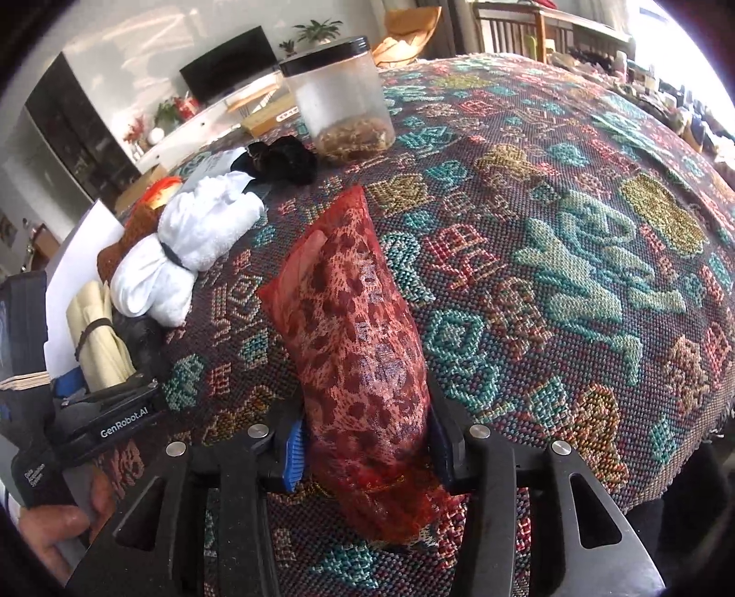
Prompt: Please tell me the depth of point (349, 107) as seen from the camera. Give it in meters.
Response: The depth is 0.20 m.

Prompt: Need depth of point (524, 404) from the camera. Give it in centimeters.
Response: Estimated at 11 cm.

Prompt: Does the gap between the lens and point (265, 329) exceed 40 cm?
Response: no

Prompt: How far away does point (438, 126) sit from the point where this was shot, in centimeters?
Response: That's 25 cm.

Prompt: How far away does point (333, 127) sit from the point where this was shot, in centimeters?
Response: 22 cm from the camera.

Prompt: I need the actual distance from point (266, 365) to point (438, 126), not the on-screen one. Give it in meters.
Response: About 0.28 m.

